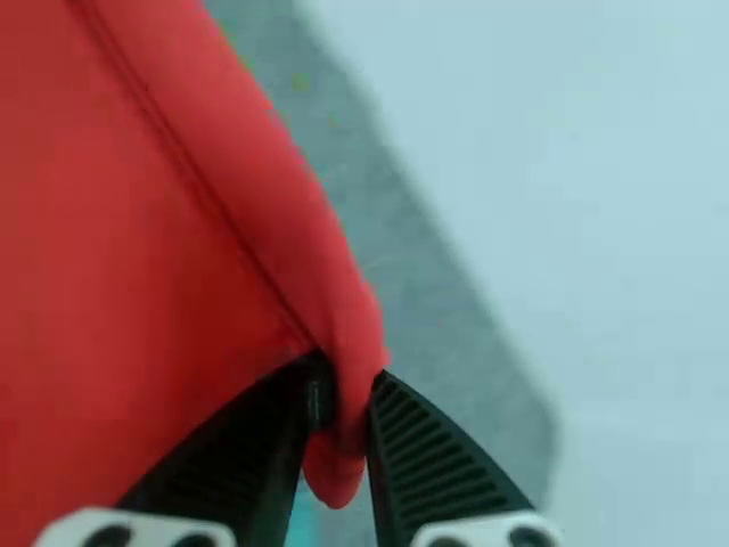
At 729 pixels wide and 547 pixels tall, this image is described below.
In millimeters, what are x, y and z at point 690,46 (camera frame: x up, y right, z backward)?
(143, 197, -321)

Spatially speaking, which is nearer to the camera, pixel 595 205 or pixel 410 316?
pixel 410 316

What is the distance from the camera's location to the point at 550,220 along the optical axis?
0.42 metres

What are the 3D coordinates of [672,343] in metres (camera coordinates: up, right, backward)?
(-0.060, 0.257, -0.446)

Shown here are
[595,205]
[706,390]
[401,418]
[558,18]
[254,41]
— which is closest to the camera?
[401,418]

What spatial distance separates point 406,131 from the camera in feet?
1.25

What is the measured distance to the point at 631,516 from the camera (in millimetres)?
480

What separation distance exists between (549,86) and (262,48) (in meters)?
0.20

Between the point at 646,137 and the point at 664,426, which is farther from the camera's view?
the point at 664,426

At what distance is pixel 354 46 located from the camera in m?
0.34

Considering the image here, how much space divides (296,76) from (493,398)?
0.965ft

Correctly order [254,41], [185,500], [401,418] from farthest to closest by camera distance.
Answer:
[254,41], [401,418], [185,500]

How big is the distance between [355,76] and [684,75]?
21.3 centimetres

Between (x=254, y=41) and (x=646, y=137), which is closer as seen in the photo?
(x=254, y=41)

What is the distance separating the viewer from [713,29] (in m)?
0.31

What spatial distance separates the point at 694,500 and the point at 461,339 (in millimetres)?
277

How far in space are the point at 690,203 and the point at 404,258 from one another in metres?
0.21

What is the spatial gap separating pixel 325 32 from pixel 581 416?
42.9 cm

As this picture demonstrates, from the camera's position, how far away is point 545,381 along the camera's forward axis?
513 millimetres

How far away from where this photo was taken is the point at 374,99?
353 mm

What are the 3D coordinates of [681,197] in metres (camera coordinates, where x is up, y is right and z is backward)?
(0.056, 0.223, -0.376)

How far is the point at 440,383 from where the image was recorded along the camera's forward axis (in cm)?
36.7

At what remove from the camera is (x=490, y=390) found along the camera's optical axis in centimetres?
42.9
